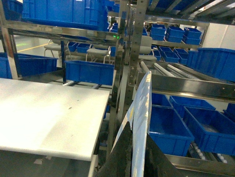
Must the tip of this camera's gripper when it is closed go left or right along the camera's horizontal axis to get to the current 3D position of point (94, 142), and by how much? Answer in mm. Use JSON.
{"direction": "left", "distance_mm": 106}

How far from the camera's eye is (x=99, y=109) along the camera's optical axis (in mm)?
745

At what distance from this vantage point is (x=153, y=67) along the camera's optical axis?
5.081 ft

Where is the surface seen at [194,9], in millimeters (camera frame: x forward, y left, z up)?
(1231, -616, 691)

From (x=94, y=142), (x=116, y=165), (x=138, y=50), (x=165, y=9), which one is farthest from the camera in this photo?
(x=165, y=9)

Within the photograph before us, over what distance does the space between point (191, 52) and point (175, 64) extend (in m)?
0.185

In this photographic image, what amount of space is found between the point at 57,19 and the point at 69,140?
0.623m

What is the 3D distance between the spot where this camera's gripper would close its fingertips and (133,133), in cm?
1.6

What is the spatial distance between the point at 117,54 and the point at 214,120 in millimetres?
1206

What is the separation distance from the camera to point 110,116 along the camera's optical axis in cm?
98.1

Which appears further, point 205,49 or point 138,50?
point 205,49

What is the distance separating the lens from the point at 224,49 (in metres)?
0.818

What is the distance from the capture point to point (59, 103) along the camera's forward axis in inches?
29.78

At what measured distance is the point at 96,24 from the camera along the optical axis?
776 mm

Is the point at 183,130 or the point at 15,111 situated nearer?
the point at 15,111

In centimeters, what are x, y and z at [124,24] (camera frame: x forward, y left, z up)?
(77.4, -1.9, 35.6)

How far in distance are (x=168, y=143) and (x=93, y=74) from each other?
826 millimetres

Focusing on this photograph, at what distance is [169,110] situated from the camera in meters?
1.354

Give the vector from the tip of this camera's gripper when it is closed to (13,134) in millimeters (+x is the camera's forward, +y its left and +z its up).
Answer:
(440, 405, -135)

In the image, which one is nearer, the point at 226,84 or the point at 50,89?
the point at 226,84

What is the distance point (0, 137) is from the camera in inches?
20.65

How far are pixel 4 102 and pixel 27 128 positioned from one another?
266 mm

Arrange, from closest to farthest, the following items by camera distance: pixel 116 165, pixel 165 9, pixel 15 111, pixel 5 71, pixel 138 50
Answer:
1. pixel 116 165
2. pixel 15 111
3. pixel 138 50
4. pixel 5 71
5. pixel 165 9

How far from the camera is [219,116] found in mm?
1384

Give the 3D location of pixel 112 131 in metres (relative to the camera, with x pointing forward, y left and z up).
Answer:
(1.043, 0.058, -0.282)

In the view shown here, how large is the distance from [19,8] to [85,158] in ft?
3.977

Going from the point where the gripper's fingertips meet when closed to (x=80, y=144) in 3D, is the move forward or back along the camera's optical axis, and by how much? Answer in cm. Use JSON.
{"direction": "forward", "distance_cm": 43.1}
